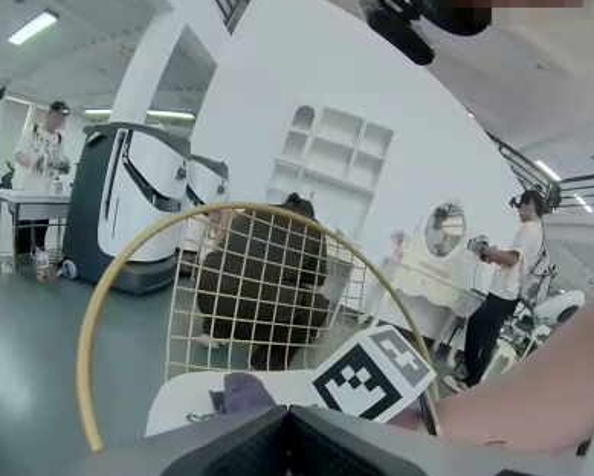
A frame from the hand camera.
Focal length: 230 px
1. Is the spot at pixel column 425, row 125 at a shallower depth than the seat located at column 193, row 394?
No.
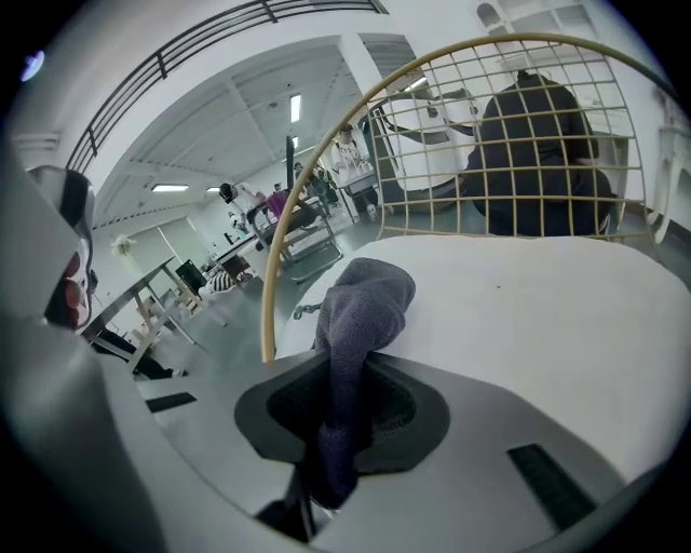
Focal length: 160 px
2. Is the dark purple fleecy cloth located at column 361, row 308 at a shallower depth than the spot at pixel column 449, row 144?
Yes.
